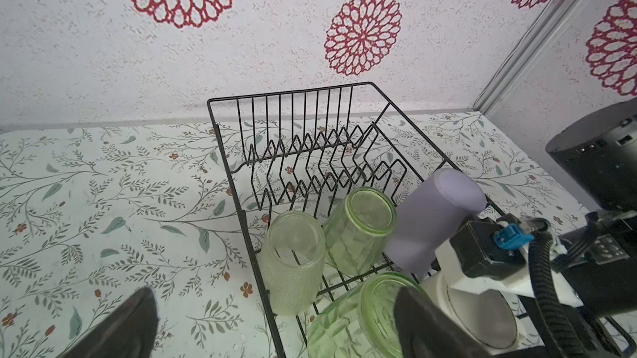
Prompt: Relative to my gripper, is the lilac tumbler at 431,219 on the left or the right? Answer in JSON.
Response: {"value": "right"}

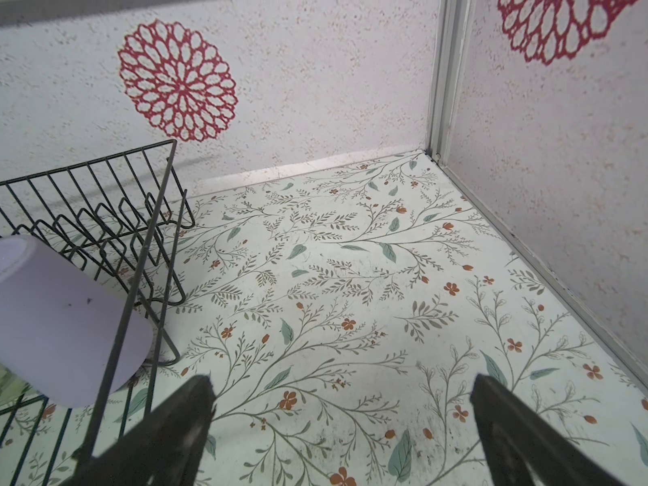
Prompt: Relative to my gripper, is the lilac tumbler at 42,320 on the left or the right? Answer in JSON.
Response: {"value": "left"}

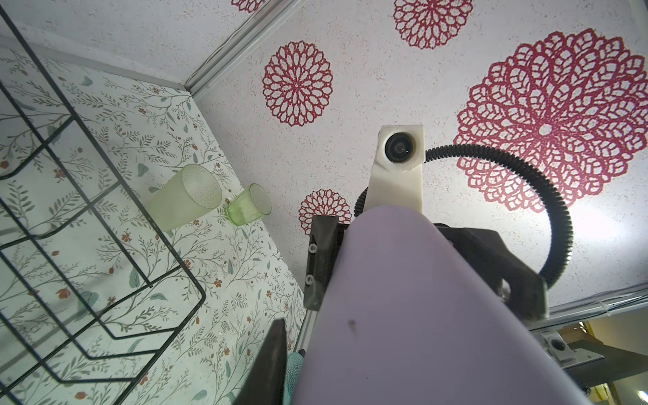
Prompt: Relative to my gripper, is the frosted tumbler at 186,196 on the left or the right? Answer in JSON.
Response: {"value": "left"}

